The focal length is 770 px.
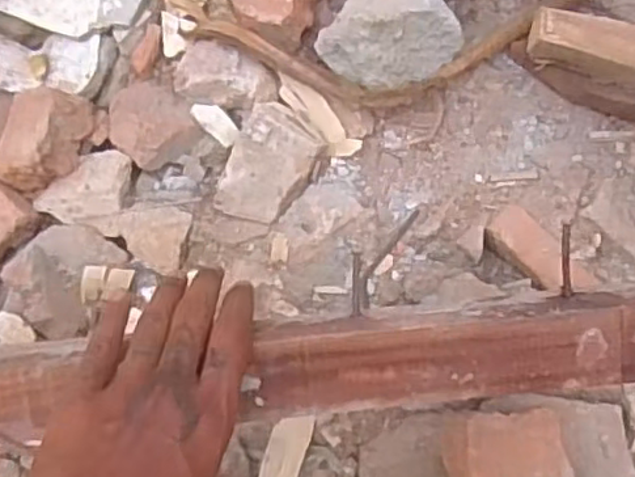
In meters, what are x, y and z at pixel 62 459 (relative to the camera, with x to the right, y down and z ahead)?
(-0.111, 0.096, 0.362)

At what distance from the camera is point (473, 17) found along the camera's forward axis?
66.4cm

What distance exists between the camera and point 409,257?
2.042ft

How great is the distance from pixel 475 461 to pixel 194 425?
0.773 ft

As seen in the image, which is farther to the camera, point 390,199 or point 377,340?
point 390,199

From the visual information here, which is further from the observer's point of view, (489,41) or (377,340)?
(489,41)

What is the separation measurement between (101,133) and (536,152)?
14.74 inches

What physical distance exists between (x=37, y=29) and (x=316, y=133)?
28.2cm

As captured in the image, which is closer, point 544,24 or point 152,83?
point 544,24

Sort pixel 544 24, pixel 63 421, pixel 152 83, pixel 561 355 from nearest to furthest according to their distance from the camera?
pixel 63 421 → pixel 561 355 → pixel 544 24 → pixel 152 83

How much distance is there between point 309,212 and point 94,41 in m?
0.248

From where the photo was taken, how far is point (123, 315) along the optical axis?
1.439 ft

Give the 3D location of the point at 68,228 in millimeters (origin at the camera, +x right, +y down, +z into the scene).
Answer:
(-202, -10, 656)

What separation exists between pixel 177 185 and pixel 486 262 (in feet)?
0.879

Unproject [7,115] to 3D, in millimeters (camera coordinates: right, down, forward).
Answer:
(-265, -107, 681)

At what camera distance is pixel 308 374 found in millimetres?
430

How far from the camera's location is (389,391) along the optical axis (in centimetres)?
42.9

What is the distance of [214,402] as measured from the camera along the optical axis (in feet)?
1.278

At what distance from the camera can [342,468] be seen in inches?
24.29

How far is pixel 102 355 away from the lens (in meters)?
0.410

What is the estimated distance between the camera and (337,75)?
2.028 ft

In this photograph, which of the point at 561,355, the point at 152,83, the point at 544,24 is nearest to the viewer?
the point at 561,355

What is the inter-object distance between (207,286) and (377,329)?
0.100m
